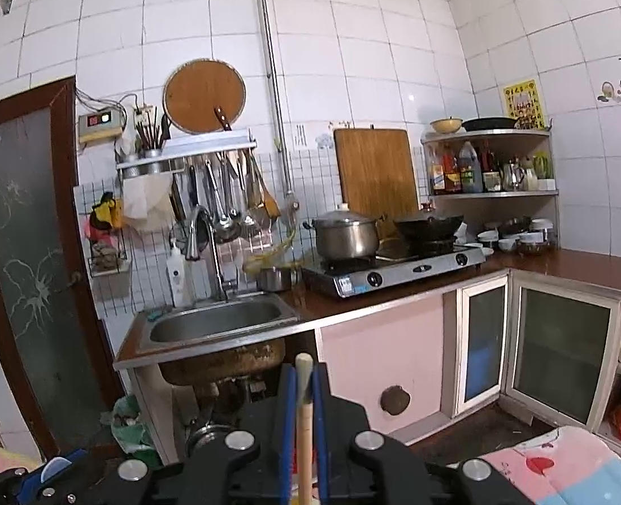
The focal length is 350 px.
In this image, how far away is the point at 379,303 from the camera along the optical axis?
43.70 inches

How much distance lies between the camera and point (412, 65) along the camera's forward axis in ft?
5.86

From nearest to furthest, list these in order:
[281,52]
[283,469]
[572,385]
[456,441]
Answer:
[283,469] < [572,385] < [456,441] < [281,52]

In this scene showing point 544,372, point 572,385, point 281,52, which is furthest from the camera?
point 281,52

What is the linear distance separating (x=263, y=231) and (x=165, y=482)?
4.758 ft

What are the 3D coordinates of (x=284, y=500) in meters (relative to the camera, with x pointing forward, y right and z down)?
(0.059, -0.005, 0.052)

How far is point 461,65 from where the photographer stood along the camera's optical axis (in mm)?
1920

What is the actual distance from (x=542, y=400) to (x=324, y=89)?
1.79 m

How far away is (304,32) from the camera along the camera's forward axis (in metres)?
1.55

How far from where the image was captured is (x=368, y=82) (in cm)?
169.1

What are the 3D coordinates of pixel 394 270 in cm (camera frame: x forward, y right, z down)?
(121.5, 29.7, 6.0)

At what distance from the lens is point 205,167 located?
1372 mm

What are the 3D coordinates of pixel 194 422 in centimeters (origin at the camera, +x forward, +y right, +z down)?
(132.4, -50.4, 73.2)

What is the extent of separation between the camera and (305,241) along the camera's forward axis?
1.59 metres

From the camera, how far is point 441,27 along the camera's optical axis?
6.077 ft

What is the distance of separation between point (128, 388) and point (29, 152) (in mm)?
1216

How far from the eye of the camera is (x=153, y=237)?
139.0 centimetres

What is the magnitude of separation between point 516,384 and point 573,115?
55.26 inches

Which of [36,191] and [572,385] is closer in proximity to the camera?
[572,385]

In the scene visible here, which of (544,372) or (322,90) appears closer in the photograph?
(544,372)

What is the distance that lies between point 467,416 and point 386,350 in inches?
27.39

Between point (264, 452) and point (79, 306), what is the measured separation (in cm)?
159.9

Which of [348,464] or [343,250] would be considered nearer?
[348,464]
